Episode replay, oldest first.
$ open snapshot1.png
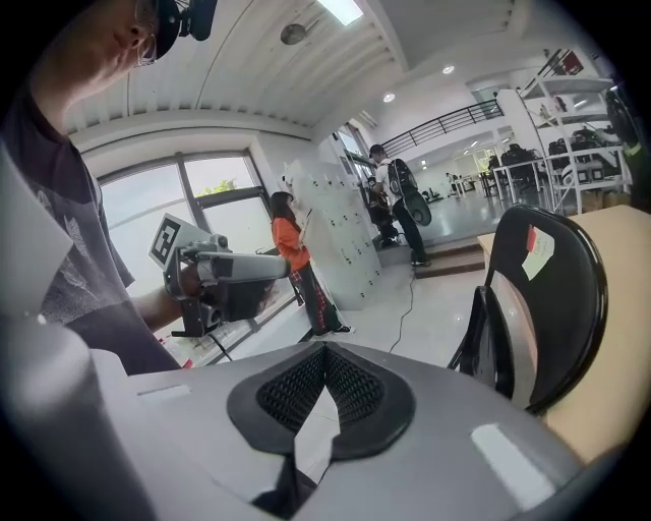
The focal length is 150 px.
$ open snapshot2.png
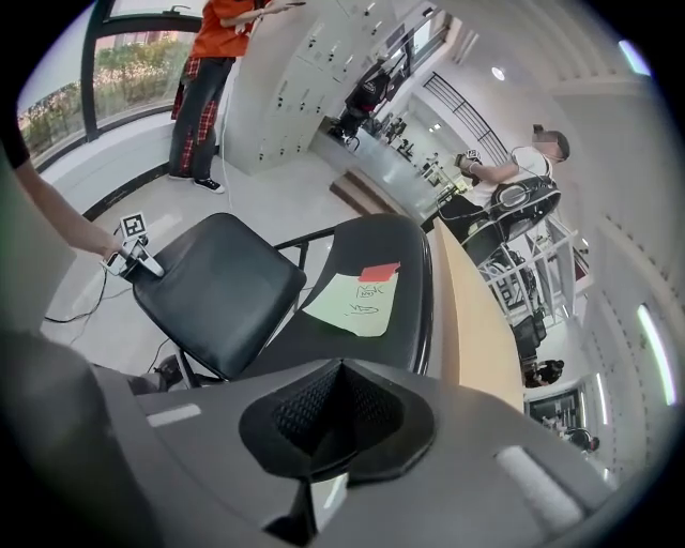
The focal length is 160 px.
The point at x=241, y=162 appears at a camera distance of 1.0 metres.
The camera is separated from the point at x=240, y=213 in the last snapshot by 0.9 metres.
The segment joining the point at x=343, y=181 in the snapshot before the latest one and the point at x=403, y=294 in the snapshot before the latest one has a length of 1.7 metres.
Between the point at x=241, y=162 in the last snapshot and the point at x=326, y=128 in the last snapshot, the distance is 1.6 metres.
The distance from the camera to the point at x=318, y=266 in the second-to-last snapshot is 1.8 metres.
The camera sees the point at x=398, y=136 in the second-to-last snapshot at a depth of 5.2 metres.
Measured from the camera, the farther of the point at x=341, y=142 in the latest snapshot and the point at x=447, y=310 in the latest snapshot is the point at x=341, y=142 in the latest snapshot.
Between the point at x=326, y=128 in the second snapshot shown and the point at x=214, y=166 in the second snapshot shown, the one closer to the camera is the point at x=214, y=166 in the second snapshot shown.
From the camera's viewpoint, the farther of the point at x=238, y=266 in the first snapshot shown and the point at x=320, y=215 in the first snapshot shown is the point at x=320, y=215 in the first snapshot shown.
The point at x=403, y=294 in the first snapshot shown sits 1.7 metres from the camera.
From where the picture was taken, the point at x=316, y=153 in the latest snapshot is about 1.9 metres away.
